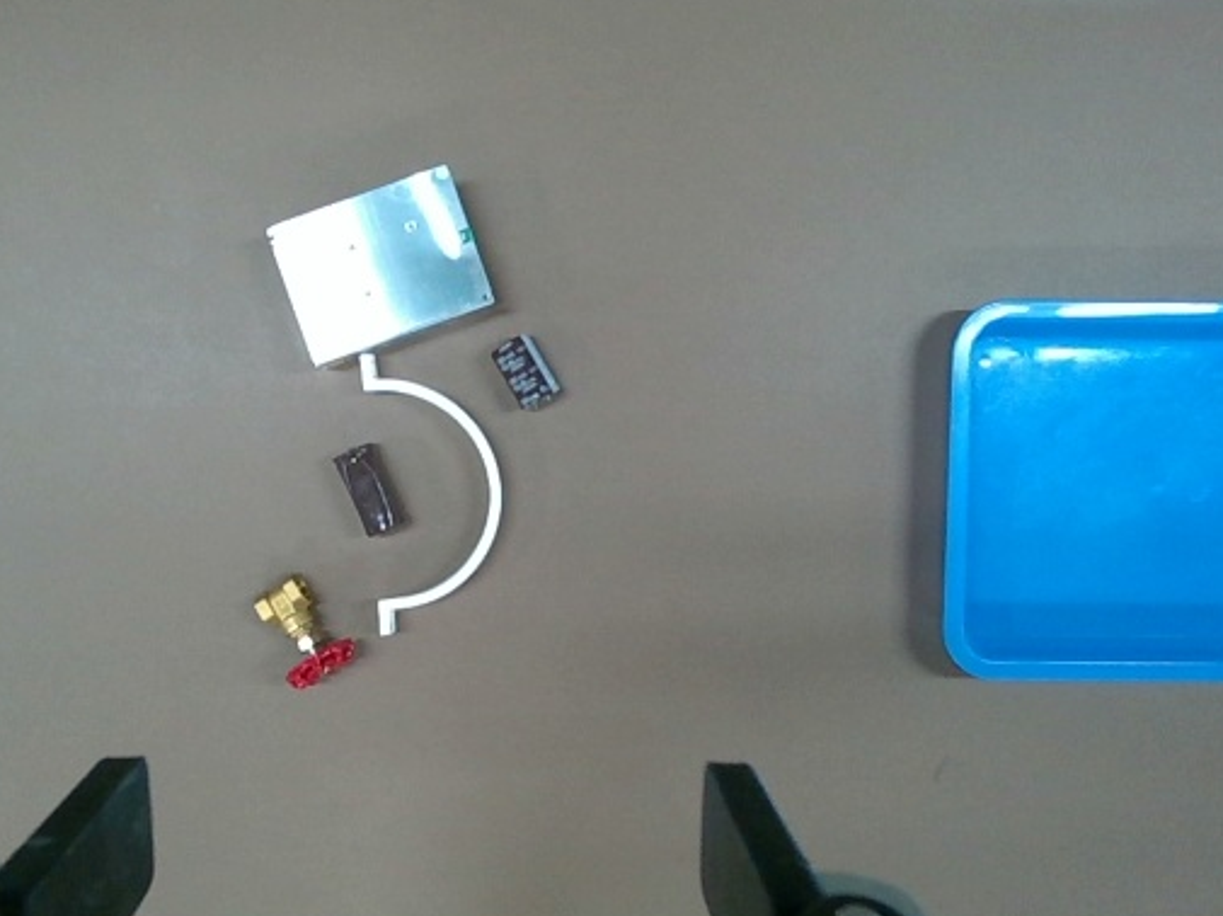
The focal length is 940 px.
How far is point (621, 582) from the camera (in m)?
0.681
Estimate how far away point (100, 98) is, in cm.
66.5
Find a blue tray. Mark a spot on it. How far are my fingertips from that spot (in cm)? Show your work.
Where the fingertips would meet: at (425, 813), depth ≈ 16.4 cm
Blue tray: at (1098, 502), depth ≈ 67.4 cm
Ahead = object depth − fingertip depth = 67.4 − 16.4 = 51.0 cm
Right of the fingertips ≈ 45.5 cm
Down from the fingertips ≈ -3.0 cm
Total distance = √(ahead² + right² + down²) = √(51.0² + 45.5² + (-3.0)²) = 68.4 cm
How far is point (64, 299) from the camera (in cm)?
67.3
